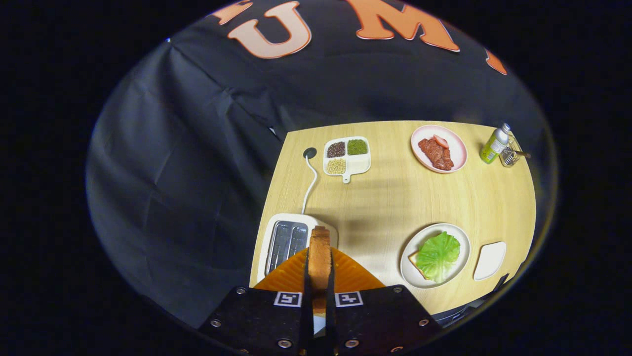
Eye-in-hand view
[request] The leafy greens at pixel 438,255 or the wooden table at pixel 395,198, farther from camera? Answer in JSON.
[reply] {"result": "wooden table"}
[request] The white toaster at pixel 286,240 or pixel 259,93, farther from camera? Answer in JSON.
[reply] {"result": "pixel 259,93"}
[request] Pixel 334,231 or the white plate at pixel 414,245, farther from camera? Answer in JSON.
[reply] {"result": "pixel 334,231"}
